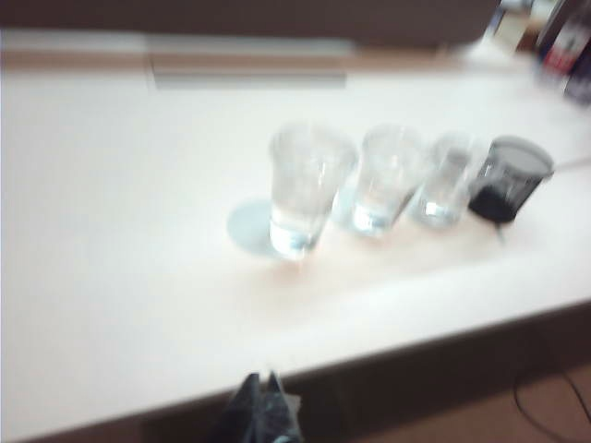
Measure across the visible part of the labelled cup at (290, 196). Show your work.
Real size ≈ 15.0 cm
Edge pixels: (270, 238), (326, 127)
Size in pixels = sqrt((326 - 270)^2 + (238 - 127)^2) = 124 px
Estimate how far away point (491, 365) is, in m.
1.347
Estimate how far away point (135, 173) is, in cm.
57.4
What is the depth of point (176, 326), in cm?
43.2
